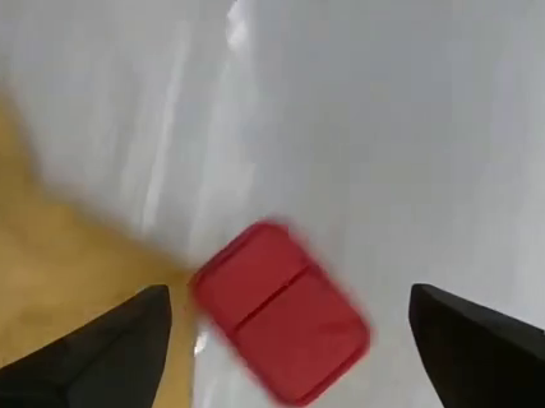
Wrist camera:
Input: Pulling the yellow cloth seen at column 31, row 268 to centre it in the picture: is the leading edge its left or right side?
A) right
B) left
Output: A) right
Input: In a list sorted by increasing x-coordinate, would an object exactly at the image centre come before or after the yellow cloth seen at column 31, row 268?
A) after
B) before
Output: A) after
